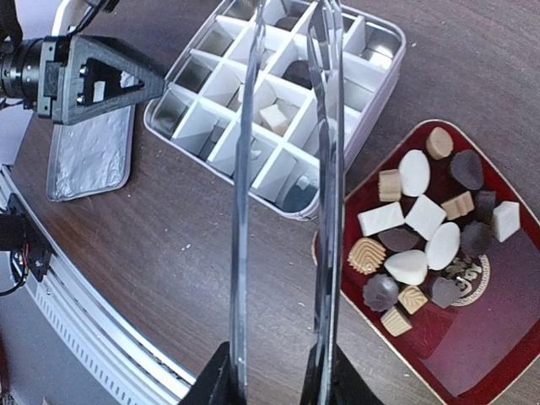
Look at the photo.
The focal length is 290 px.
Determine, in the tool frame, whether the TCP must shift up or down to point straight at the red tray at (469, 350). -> Down.
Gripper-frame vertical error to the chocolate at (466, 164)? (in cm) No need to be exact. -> Up 3cm.
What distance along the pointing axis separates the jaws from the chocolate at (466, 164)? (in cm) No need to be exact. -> Around 13cm.
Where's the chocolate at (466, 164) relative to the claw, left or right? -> Right.
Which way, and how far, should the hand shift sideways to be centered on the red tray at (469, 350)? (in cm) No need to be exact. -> Right 17cm.
